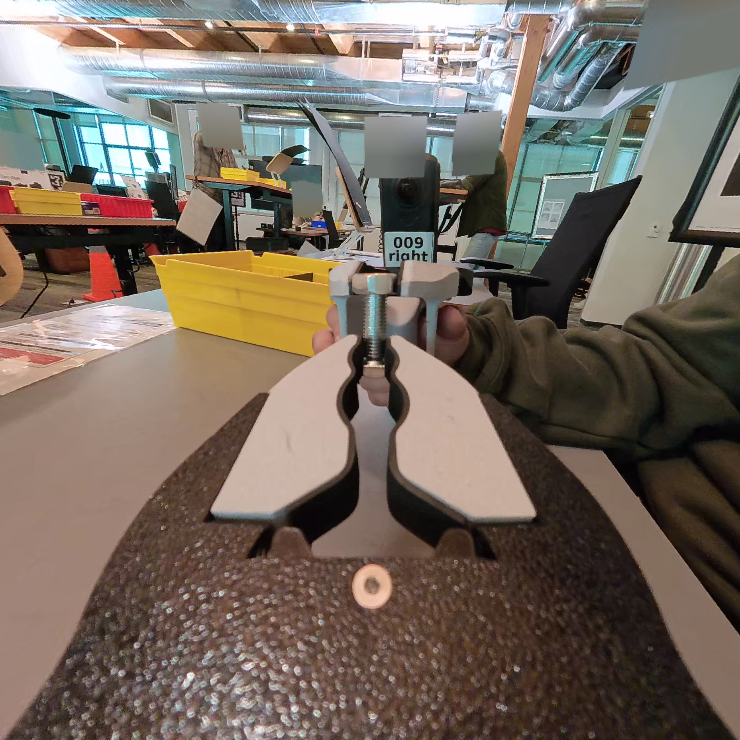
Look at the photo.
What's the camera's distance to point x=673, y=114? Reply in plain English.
From the lens, point x=673, y=114 is about 2.82 meters away.
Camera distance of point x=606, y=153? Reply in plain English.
The camera is separated from point x=606, y=153 by 3.89 meters.
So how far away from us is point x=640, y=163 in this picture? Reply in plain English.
The z-distance from the camera to point x=640, y=163 is 3.12 meters.
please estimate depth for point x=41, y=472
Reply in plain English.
The estimated depth of point x=41, y=472 from the camera is 0.22 meters.
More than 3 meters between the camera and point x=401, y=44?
yes
